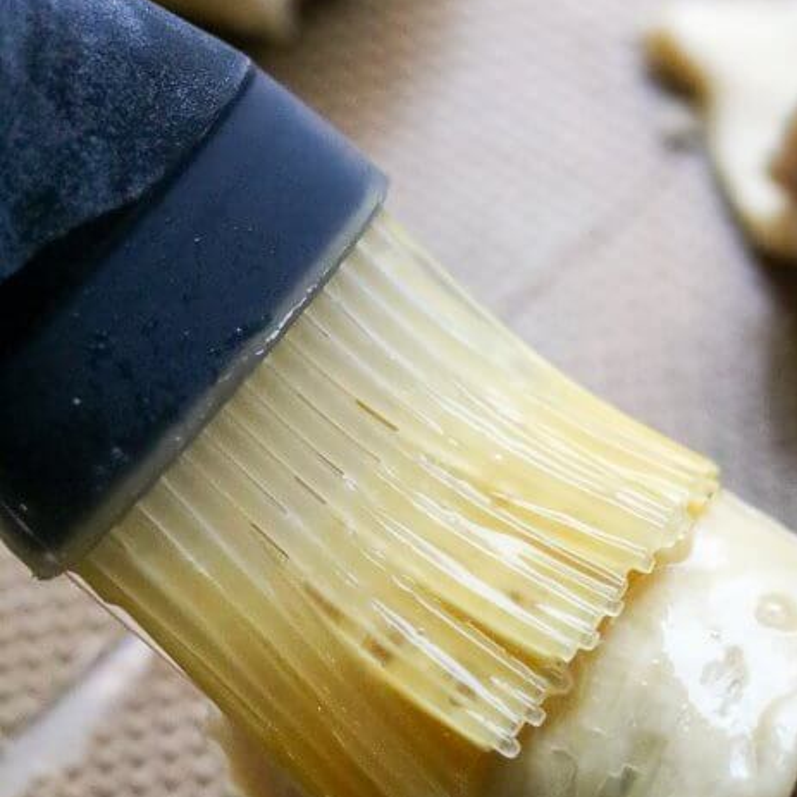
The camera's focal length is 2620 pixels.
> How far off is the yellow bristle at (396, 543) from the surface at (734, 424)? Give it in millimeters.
76 mm
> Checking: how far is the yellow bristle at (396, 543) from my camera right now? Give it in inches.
7.9 in
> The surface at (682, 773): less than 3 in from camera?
No
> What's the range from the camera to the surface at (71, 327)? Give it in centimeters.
19.0 cm
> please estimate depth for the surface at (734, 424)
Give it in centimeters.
26.9 cm
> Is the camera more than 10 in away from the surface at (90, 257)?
No
